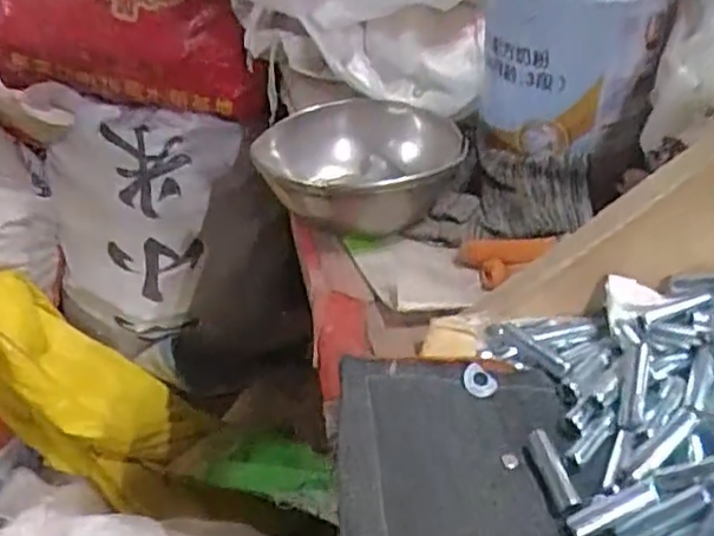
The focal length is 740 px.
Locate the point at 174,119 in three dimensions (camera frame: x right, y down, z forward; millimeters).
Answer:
(-214, -173, 859)

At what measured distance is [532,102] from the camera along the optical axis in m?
0.550

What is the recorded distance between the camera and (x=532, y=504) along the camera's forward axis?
0.354 meters

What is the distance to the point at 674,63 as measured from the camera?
507 mm

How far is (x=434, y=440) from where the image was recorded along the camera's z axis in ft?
1.218

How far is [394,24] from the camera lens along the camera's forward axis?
0.774m

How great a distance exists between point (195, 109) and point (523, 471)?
65.4 centimetres

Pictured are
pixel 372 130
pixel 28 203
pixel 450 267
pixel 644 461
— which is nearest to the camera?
pixel 644 461

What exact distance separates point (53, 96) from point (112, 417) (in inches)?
14.86

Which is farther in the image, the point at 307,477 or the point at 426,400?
the point at 307,477

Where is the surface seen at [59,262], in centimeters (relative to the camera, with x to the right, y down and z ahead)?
(-38.7, -0.7, 95.1)

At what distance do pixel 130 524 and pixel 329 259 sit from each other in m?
0.376

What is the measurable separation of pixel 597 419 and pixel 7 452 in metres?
0.777

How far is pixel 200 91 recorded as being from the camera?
844mm

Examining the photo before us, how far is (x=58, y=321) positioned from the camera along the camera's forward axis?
90.0 cm

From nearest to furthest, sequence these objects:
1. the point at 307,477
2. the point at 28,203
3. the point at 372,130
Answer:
the point at 372,130, the point at 307,477, the point at 28,203

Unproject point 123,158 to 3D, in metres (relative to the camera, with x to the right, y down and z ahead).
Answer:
(-0.276, -0.129, 0.865)

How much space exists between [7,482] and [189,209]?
1.324 feet

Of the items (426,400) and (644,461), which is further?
(426,400)

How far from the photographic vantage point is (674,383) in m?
0.386

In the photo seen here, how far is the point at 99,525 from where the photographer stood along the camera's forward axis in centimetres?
72.9

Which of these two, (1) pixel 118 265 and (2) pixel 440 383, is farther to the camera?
(1) pixel 118 265

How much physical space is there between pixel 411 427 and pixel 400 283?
0.464 ft
